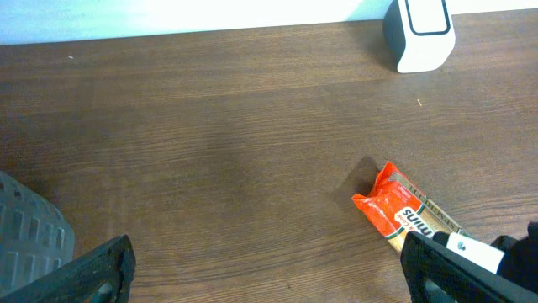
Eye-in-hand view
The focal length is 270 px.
The TCP must translate sideways to align with the packet at 398,209, by 6 in to the right.
Straight-line range from the fingertips to the grey basket at 36,231: 11 in.
Depth-wise, along the approach, the packet at 398,209 lies in front of the fingers by 8 in.
